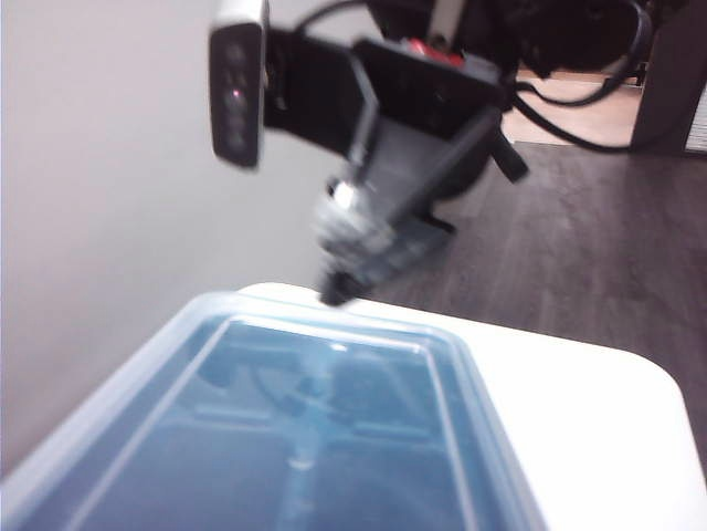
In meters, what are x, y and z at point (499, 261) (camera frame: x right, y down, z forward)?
(0.529, -0.020, 1.937)

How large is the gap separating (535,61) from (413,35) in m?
0.087

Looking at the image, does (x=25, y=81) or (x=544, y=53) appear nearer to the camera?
(x=544, y=53)

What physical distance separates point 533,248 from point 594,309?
0.422 metres

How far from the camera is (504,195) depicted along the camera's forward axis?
8.110 ft

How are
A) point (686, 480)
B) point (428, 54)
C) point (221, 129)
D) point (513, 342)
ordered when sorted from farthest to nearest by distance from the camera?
point (513, 342)
point (686, 480)
point (221, 129)
point (428, 54)

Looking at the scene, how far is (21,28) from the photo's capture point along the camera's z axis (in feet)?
2.011

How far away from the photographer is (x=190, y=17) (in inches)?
34.20

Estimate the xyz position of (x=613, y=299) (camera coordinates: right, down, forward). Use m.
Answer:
(0.851, 0.110, 1.710)

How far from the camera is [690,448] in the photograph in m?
0.386

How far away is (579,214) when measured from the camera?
2.268 m

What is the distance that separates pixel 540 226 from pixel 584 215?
24.3 centimetres

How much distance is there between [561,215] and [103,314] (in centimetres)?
198.2

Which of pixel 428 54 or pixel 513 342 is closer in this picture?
pixel 428 54

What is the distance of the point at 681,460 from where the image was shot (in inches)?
14.85

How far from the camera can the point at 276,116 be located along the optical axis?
24.4 centimetres

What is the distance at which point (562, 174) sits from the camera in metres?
2.690
